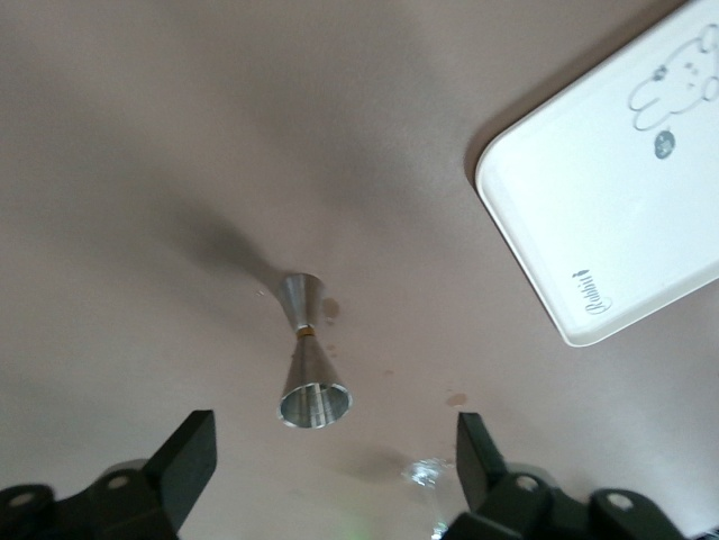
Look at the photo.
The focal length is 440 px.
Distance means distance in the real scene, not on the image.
what is distance between the spot at pixel x=125, y=23 and the spot at pixel x=121, y=505
A rough figure will do.
approximately 232 mm

Along the viewing direction, how far away is the spot at pixel x=390, y=394? A rough figure will do.
approximately 498 mm

How much distance lies between the spot at pixel x=118, y=270 and the spot at pixel x=118, y=417, point to point? A rough figure will do.
approximately 193 mm

what is distance of the spot at pixel x=118, y=270 to the camera
A rough figure will do.
approximately 319 mm

Can you measure the spot at pixel x=422, y=412 to the spot at pixel x=633, y=236? A rough figure will do.
approximately 303 mm

So how far away from us is the spot at pixel x=422, y=412 in this picture? A rough figure will do.
approximately 538 mm

From this vantage point, how far off is the spot at pixel x=118, y=417? A rough figure will do.
approximately 429 mm

How far away does the spot at pixel x=633, y=236 sit from the point where this was shot? A rough figure will do.
approximately 403 mm

